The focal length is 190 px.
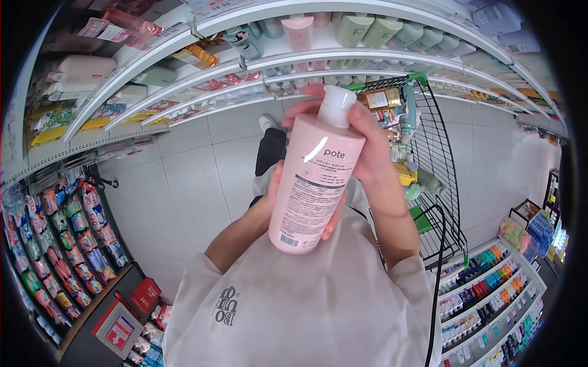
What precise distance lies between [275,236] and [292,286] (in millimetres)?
74

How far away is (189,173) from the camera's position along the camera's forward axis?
60.13 inches

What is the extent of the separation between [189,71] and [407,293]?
84.4 centimetres

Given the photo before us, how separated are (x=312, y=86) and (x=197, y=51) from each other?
724mm

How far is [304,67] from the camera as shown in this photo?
28.55 inches

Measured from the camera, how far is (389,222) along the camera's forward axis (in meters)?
0.278

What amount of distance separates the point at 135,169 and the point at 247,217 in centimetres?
215.5

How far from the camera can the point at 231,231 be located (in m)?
0.344

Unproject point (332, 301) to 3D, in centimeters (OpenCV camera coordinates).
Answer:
(5.4, 13.2, 18.6)

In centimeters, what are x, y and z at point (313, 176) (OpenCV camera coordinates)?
(2.7, -1.2, 18.4)

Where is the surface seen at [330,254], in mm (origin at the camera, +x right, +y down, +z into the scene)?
(63, 94, 251)

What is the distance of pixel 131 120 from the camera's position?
2.556 ft

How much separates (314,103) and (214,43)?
531mm

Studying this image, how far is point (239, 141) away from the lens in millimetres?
1427

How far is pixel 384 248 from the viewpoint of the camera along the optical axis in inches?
12.67

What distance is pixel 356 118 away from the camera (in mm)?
160

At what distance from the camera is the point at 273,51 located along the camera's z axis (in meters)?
0.486

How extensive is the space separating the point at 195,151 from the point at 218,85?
0.792m
